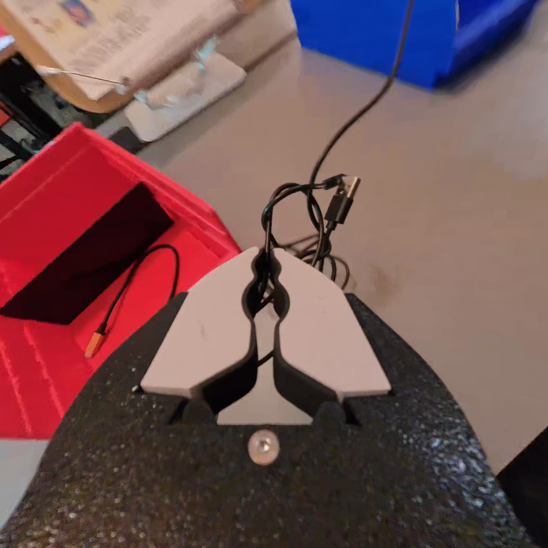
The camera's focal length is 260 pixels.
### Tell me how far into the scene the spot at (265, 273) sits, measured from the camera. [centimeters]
Approx. 13.0 cm.

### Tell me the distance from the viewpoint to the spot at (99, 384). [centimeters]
Approx. 6.3 cm.

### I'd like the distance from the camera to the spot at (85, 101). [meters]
Approx. 0.327 m.

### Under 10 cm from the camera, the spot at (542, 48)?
No.

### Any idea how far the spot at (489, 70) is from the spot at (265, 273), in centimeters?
Approx. 41.7 cm.

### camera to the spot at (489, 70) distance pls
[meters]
Approx. 0.323 m.

